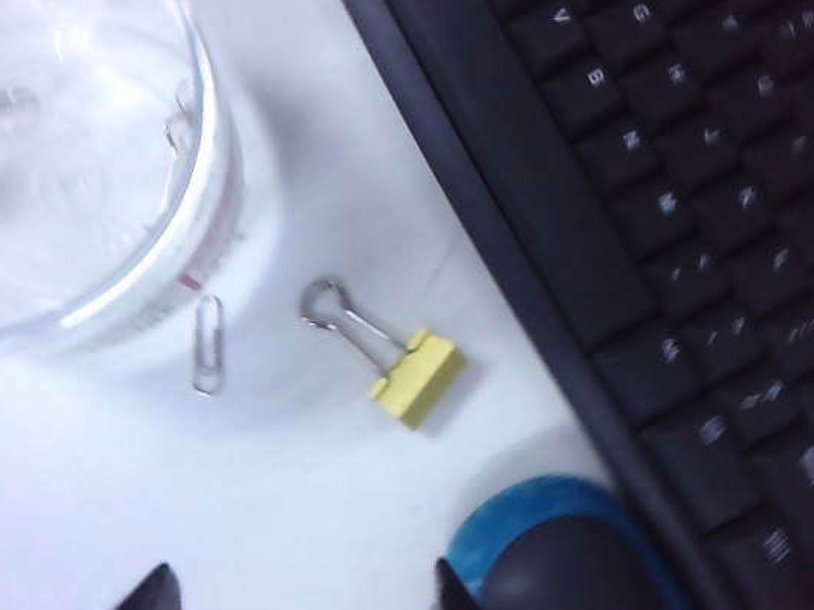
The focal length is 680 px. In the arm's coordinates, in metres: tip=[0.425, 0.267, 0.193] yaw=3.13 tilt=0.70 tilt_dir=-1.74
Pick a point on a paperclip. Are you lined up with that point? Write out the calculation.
Paperclip: at (207, 346)
Spot straight below the gripper: (300, 482)
Offset right in the picture: about -0.027 m
Offset up in the picture: about 0.038 m
Picture right, in the arm's axes = (cos(yaw), sin(yaw)) = (cos(3.13), sin(3.13)) = (-1.000, 0.012)
Picture up, in the arm's axes = (-sin(yaw), cos(yaw)) = (-0.012, -1.000)
Move = offset right * picture right + offset up * picture up = -0.027 * (-1.000, 0.012) + 0.038 * (-0.012, -1.000) = (0.027, -0.038) m
Target = tip + move = (0.425, 0.267) + (0.027, -0.038) = (0.452, 0.229) m
Length of the move = sqrt(0.027^2 + (-0.038)^2) = 0.047 m
Lined up (within 0.02 m)? 0.047 >= 0.02, so no
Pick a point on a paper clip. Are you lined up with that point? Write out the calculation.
Paper clip: at (408, 387)
Spot straight below the gripper: (300, 482)
Offset right in the picture: about 0.029 m
Offset up in the picture: about 0.026 m
Picture right, in the arm's axes = (cos(yaw), sin(yaw)) = (cos(3.13), sin(3.13)) = (-1.000, 0.012)
Picture up, in the arm's axes = (-sin(yaw), cos(yaw)) = (-0.012, -1.000)
Move = offset right * picture right + offset up * picture up = 0.029 * (-1.000, 0.012) + 0.026 * (-0.012, -1.000) = (-0.029, -0.026) m
Target = tip + move = (0.425, 0.267) + (-0.029, -0.026) = (0.396, 0.241) m
Length of the move = sqrt((-0.029)^2 + (-0.026)^2) = 0.039 m
Lined up (within 0.02 m)? 0.039 >= 0.02, so no
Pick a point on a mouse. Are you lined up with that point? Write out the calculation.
Mouse: at (553, 580)
Spot straight below the gripper: (300, 482)
Offset right in the picture: about 0.061 m
Offset up in the picture: about -0.019 m
Picture right, in the arm's axes = (cos(yaw), sin(yaw)) = (cos(3.13), sin(3.13)) = (-1.000, 0.012)
Picture up, in the arm's axes = (-sin(yaw), cos(yaw)) = (-0.012, -1.000)
Move = offset right * picture right + offset up * picture up = 0.061 * (-1.000, 0.012) + (-0.019) * (-0.012, -1.000) = (-0.061, 0.020) m
Target = tip + move = (0.425, 0.267) + (-0.061, 0.020) = (0.364, 0.287) m
Length of the move = sqrt((-0.061)^2 + 0.020^2) = 0.064 m
Lined up (within 0.02 m)? 0.064 >= 0.02, so no
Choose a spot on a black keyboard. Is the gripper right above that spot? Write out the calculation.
Black keyboard: at (627, 109)
Spot straight below the gripper: (300, 482)
Offset right in the picture: about 0.085 m
Offset up in the picture: about 0.103 m
Picture right, in the arm's axes = (cos(yaw), sin(yaw)) = (cos(3.13), sin(3.13)) = (-1.000, 0.012)
Picture up, in the arm's axes = (-sin(yaw), cos(yaw)) = (-0.012, -1.000)
Move = offset right * picture right + offset up * picture up = 0.085 * (-1.000, 0.012) + 0.103 * (-0.012, -1.000) = (-0.086, -0.102) m
Target = tip + move = (0.425, 0.267) + (-0.086, -0.102) = (0.339, 0.165) m
Length of the move = sqrt((-0.086)^2 + (-0.102)^2) = 0.133 m
Lined up (within 0.02 m)? 0.133 >= 0.02, so no
